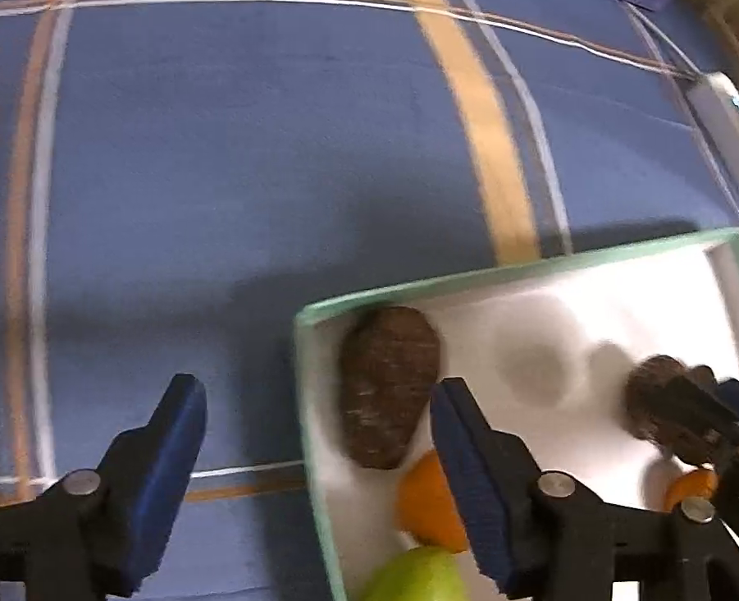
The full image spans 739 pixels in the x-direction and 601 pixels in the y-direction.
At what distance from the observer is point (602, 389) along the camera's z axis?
0.220m

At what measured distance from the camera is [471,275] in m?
0.182

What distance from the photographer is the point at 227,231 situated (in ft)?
0.609

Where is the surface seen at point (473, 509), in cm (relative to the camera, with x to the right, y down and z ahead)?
(2.0, 4.0, 8.9)

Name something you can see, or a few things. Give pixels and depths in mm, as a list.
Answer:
- avocado [388, 385]: 161 mm

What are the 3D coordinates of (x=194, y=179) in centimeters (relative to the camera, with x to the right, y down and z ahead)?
(-6.9, -4.7, 18.6)

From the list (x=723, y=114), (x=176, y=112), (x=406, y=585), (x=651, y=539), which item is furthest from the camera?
(x=723, y=114)

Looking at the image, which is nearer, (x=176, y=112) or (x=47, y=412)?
(x=47, y=412)

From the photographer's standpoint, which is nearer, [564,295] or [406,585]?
[406,585]

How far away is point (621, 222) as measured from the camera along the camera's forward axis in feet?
0.837

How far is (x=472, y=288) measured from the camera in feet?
0.630

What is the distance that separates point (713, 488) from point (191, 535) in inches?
9.14

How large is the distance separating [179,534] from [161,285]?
3.57 inches

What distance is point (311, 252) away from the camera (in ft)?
0.636

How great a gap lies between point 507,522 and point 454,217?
0.161 meters

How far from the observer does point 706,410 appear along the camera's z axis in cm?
17.2

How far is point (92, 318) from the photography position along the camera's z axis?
0.161 meters

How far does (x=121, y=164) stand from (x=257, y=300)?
7.8 centimetres
